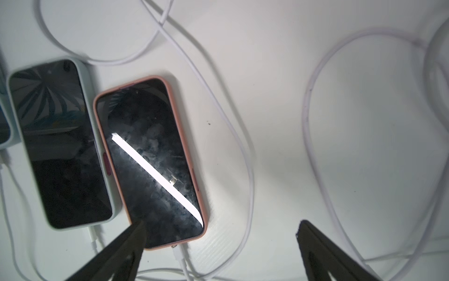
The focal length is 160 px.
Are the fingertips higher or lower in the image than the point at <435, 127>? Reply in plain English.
In the image, the fingertips appear lower than the point at <435, 127>.
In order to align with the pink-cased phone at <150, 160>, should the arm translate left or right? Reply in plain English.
Left!
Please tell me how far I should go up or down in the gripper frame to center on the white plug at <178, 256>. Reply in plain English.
Move the gripper 8.3 centimetres down.
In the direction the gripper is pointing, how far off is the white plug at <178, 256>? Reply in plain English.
3.1 centimetres or so.
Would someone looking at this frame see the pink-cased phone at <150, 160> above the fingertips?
Yes.
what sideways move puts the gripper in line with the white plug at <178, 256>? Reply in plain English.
4.4 centimetres to the left, approximately.
